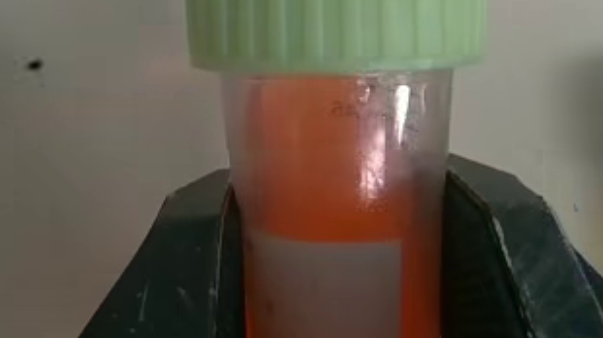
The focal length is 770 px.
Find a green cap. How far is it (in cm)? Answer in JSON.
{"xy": [337, 10], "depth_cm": 7.5}
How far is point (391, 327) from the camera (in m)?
0.083
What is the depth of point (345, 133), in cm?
7.9
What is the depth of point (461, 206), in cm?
8.3
